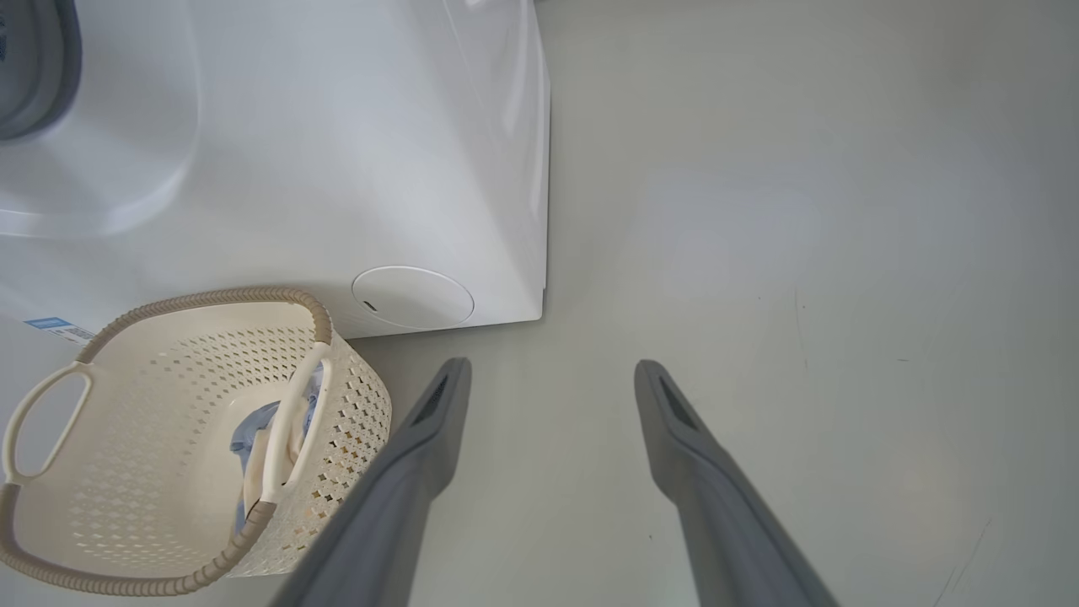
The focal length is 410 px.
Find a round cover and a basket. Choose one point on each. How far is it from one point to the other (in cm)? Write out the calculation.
Round cover: pixel (412, 297), depth ~ 36.2 cm
Basket: pixel (151, 472), depth ~ 39.2 cm
Difference across the image ~ 33.0 cm
Depth difference = 39.2 - 36.2 = 3.0 cm
Distance = sqrt(difference across the image**2 + depth difference**2) = sqrt(33.0**2 + 3.0**2) = 33.1 cm
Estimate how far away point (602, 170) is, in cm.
50.4
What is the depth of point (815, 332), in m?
0.348
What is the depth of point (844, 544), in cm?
27.0
